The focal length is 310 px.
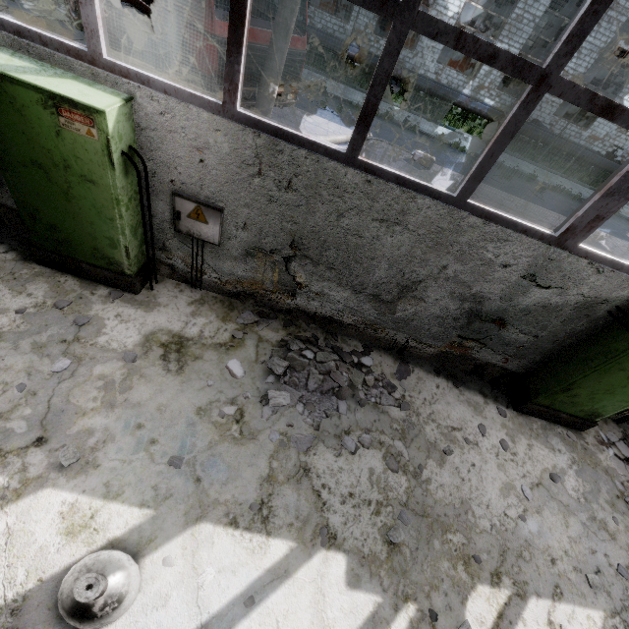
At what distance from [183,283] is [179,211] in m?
1.35

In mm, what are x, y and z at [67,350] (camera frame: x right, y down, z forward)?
(-3022, 439, 3846)

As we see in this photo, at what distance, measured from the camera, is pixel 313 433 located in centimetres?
411

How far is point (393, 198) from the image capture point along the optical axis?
355cm

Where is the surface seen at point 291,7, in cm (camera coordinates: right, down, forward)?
(-48, -641, 657)

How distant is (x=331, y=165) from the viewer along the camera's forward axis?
339cm

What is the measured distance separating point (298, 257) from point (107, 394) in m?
2.86

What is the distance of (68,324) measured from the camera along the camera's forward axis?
4.05 m

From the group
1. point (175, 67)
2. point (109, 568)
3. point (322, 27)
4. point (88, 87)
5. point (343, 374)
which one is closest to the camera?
point (109, 568)

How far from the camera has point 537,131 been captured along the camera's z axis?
18.9m

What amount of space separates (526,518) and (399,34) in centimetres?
575

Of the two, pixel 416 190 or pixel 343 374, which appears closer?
pixel 416 190

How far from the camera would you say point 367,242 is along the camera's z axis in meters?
4.01

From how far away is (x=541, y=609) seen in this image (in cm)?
361

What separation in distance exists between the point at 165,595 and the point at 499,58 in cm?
543

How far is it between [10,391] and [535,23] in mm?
28915

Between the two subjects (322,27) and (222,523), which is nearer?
(222,523)

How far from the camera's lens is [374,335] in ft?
17.4

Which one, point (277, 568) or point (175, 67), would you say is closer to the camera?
point (277, 568)

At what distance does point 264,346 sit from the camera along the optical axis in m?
4.74

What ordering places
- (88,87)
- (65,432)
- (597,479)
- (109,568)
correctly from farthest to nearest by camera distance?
(597,479), (65,432), (88,87), (109,568)

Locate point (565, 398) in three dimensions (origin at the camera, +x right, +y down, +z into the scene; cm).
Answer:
(401, 134, 502)

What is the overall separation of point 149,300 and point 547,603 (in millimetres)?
6354
